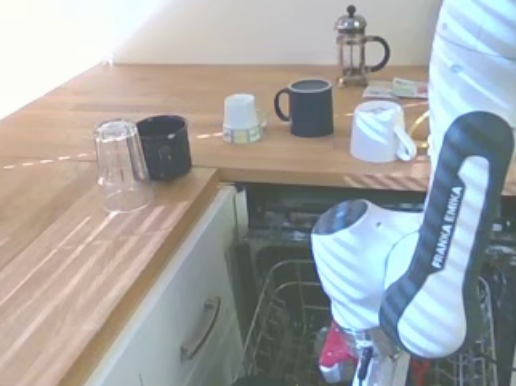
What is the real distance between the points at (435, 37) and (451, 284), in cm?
23.1
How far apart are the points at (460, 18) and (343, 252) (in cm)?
27.7
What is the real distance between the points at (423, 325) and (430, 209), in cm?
11.4
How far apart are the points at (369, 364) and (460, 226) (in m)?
0.24
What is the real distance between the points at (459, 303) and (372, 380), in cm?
17.7
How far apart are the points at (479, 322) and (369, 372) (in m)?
0.17
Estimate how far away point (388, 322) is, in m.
0.62
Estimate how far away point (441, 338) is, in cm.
60.1
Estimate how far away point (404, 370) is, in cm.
80.0
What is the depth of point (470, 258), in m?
0.58
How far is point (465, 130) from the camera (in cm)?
55.7
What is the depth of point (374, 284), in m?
0.71
